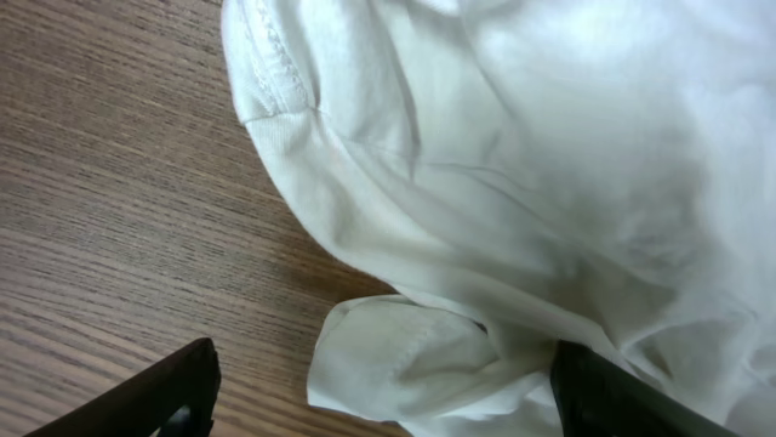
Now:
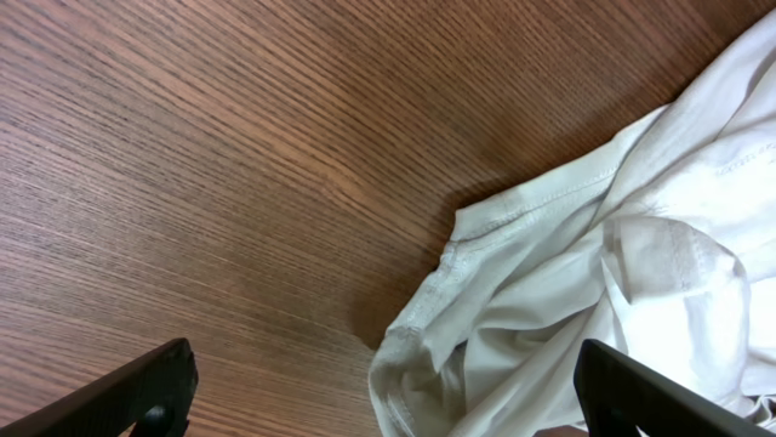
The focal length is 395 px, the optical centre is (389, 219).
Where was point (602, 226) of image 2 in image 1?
out of view
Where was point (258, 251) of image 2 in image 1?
[202, 87]
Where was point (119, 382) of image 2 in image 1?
on the gripper
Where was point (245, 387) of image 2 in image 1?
[233, 337]
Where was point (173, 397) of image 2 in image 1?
on the gripper
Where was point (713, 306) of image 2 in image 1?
out of view
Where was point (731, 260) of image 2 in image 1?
out of view
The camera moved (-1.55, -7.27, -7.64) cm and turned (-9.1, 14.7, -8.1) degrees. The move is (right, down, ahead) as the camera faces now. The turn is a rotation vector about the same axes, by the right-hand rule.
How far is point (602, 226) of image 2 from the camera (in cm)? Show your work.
Same point in image 1: out of view, so can't triangulate
Estimated depth ≈ 17.5 cm
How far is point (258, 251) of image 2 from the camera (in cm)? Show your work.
Same point in image 1: (202, 87)
Lens distortion: small
Without the rotation = (202, 87) rotated by (9.1, -14.7, 8.1) degrees = (66, -61)
Shift in y = -61 - 251 = -312 px
Pixels from centre = -61 - 219 = -280 px
Depth = (focal length × move down - pixels from centre × move ahead) / shift = (395 × (-7.27) - (-280) × (-7.64)) / (-312) = (-2871.65 - 2139.2) / (-312) = -5010.85 / (-312) = 16.1 cm
